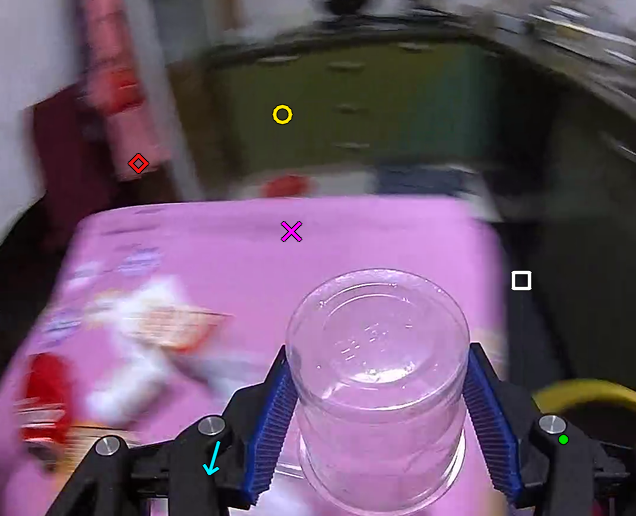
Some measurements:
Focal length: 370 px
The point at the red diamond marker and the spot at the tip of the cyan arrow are 1485 millimeters apart.
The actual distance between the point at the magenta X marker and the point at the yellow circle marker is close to 1507 millimeters.
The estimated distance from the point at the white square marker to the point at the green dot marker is 1329 millimeters.
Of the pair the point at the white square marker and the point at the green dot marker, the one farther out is the point at the white square marker.
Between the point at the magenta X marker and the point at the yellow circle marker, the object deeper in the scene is the point at the yellow circle marker.
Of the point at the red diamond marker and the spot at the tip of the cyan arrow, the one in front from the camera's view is the spot at the tip of the cyan arrow.
